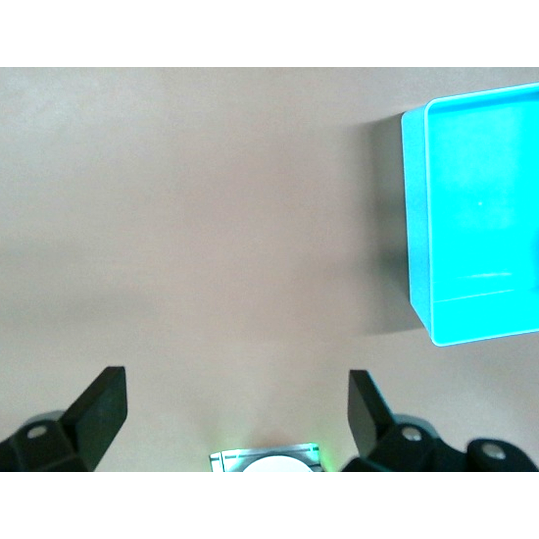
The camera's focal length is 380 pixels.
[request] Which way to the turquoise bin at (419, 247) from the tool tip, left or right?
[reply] Right
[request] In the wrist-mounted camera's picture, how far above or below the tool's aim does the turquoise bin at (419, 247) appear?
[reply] Up: 0.003 m
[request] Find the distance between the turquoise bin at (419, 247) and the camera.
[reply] 0.535 m
